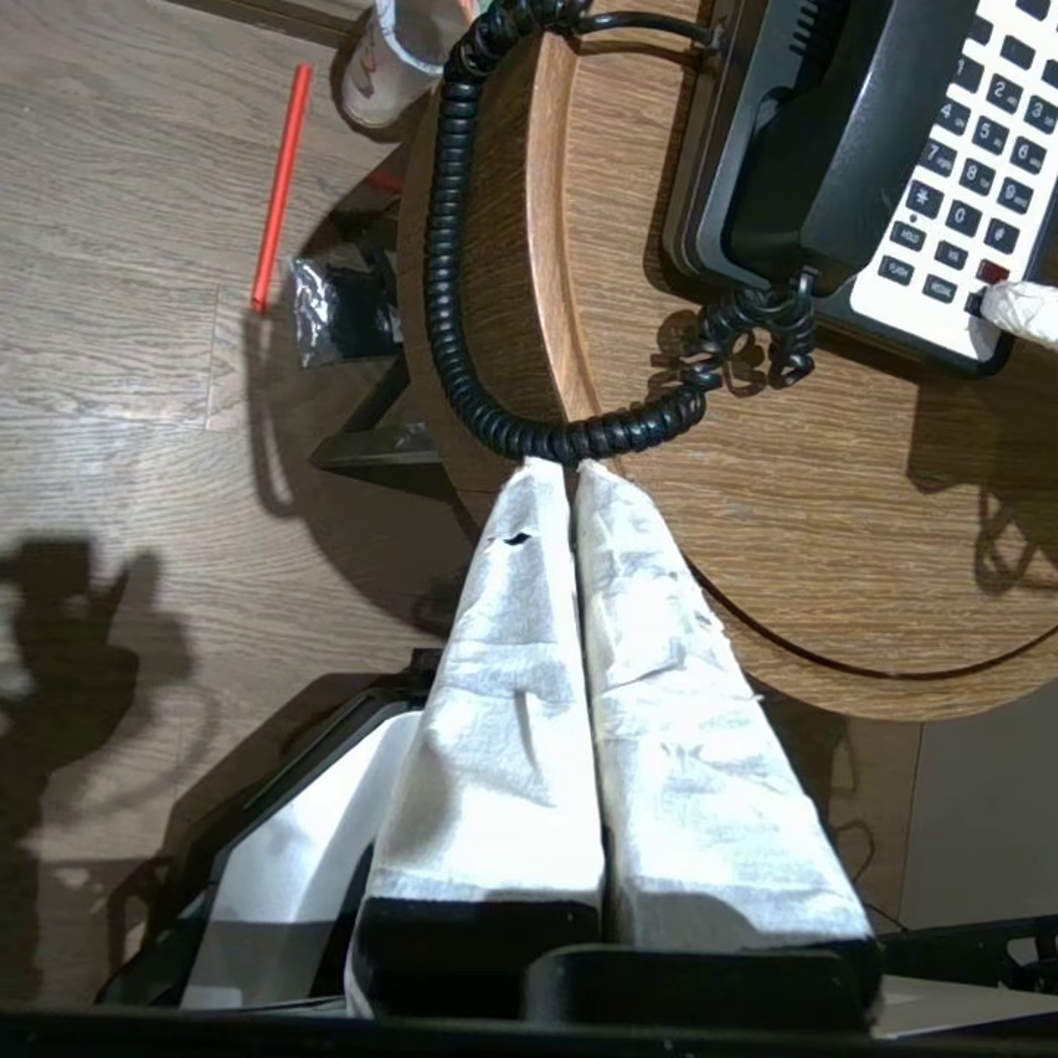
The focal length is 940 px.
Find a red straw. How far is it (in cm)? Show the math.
Position in the image: (282, 184)
Opposite edges: (257, 313), (304, 63)
Span in the image = sqrt((304 - 257)**2 + (313 - 63)**2) = 254 px
Physical span ~ 24.4 cm
Distance = focal length * physical span / span in the image = 940 * 24.4 / 254 = 90.3 cm
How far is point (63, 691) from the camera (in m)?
0.828
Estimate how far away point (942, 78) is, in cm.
29.4
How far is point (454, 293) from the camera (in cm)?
36.2
